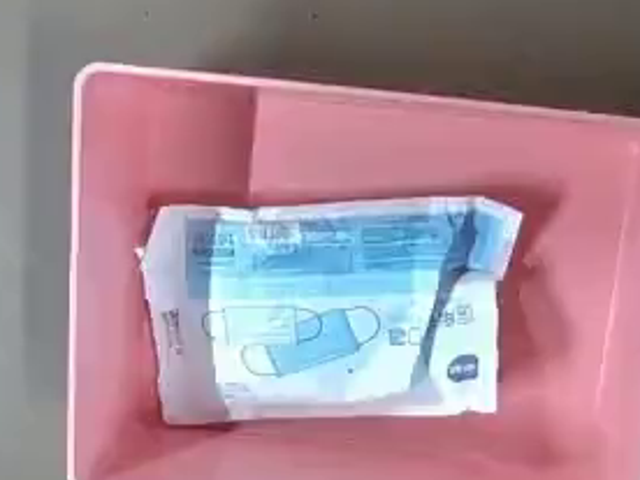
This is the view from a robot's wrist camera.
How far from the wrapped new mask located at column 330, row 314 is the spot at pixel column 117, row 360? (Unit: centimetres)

About 13.1 centimetres, straight-line.

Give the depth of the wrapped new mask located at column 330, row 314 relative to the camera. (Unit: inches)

Around 22.0 inches.

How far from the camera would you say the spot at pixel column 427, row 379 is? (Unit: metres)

It's roughly 0.557 metres from the lens.

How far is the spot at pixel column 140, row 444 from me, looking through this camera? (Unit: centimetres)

Estimated at 57.6 centimetres.

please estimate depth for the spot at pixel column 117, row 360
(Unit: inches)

The camera is 21.9 inches from the spot at pixel column 117, row 360.

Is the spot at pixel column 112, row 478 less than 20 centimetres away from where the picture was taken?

no

